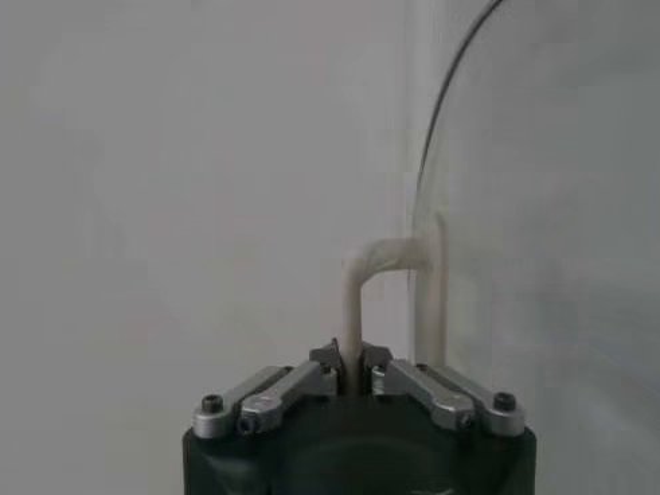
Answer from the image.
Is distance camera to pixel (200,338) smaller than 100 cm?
Yes.
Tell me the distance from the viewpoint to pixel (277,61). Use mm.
472 mm or so.
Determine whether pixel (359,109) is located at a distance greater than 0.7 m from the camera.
No.
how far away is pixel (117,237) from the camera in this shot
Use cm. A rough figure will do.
The depth is 49 cm.
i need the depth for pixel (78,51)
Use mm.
The camera is 482 mm from pixel (78,51).
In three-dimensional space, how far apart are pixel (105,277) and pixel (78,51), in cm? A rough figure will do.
Looks like 25 cm.
